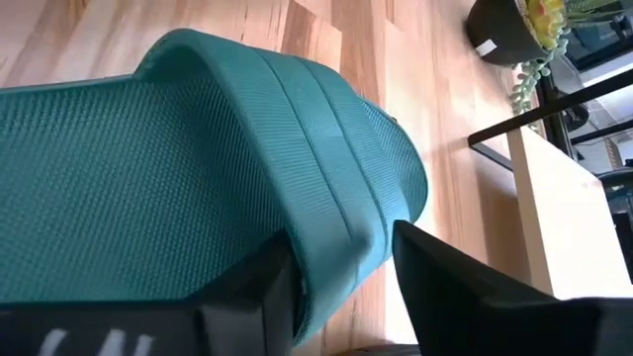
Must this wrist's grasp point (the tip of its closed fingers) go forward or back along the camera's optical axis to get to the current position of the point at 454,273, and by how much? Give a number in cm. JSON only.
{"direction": "back", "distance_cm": 4.1}

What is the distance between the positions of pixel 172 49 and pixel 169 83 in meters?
0.019

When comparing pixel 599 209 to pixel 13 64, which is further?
pixel 599 209

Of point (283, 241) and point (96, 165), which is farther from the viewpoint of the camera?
point (96, 165)

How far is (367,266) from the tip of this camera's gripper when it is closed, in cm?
1.3

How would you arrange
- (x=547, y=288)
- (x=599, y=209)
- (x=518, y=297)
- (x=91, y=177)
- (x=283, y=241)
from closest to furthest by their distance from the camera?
1. (x=518, y=297)
2. (x=283, y=241)
3. (x=91, y=177)
4. (x=547, y=288)
5. (x=599, y=209)

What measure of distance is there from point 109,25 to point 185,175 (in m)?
0.078

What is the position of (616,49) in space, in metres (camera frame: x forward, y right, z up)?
(4.118, 3.821, 1.674)

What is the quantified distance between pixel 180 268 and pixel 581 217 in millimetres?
345

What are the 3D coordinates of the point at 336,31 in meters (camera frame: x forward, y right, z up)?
(0.228, 0.011, 0.106)

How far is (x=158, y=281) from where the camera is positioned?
4.23 inches

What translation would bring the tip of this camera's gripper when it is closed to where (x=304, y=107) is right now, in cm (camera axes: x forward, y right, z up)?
(0.1, -1.7, 4.3)

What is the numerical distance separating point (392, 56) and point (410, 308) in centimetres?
22.2

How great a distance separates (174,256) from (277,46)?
0.134m

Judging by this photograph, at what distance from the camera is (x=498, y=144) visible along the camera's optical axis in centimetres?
33.0

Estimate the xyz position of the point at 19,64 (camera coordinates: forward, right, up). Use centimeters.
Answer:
(11.3, -10.8, 4.1)

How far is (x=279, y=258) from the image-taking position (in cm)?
7.7

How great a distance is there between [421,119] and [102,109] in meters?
0.221

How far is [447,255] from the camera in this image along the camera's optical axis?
0.077 meters

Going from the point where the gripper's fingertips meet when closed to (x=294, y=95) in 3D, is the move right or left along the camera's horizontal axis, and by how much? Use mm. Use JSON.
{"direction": "left", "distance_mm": 20}

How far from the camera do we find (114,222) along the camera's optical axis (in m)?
0.107

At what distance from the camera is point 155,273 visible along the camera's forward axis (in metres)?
0.108

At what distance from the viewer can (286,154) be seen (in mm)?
96

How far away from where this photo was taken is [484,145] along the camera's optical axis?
311 mm

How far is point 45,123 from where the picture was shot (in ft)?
0.342

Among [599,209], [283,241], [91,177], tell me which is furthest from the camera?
[599,209]

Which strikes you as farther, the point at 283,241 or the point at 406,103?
the point at 406,103
